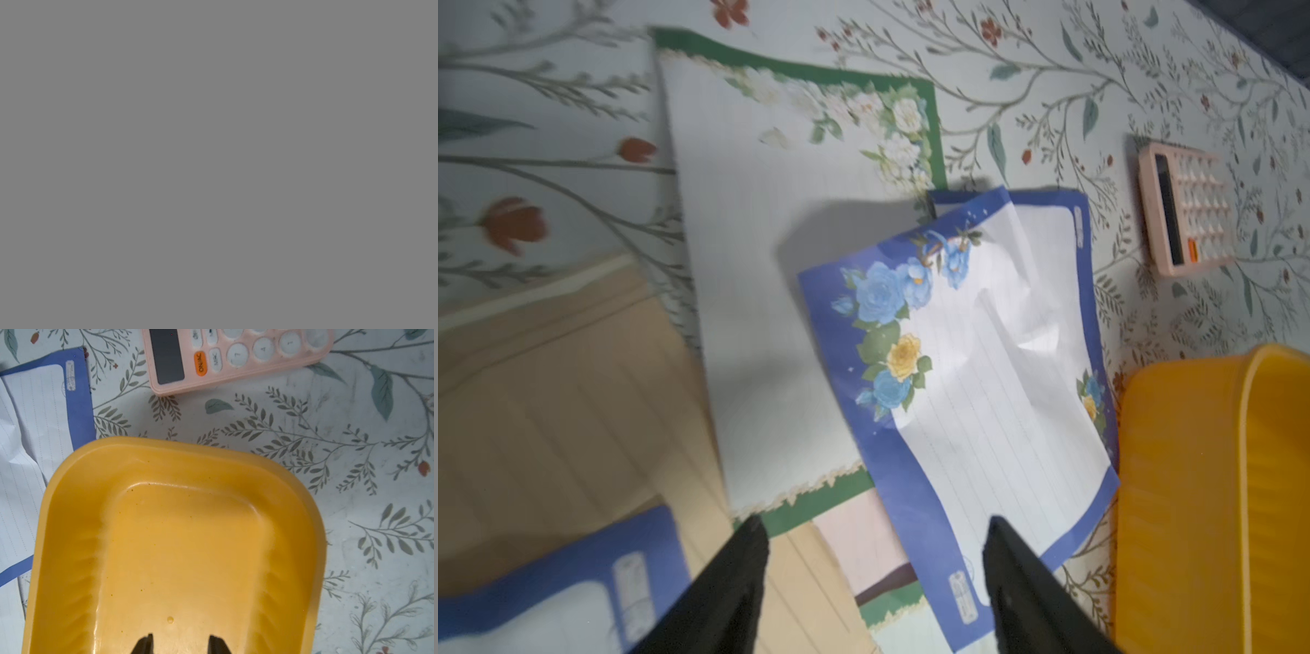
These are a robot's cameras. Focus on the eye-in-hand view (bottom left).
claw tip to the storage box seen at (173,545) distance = 9.9 centimeters.
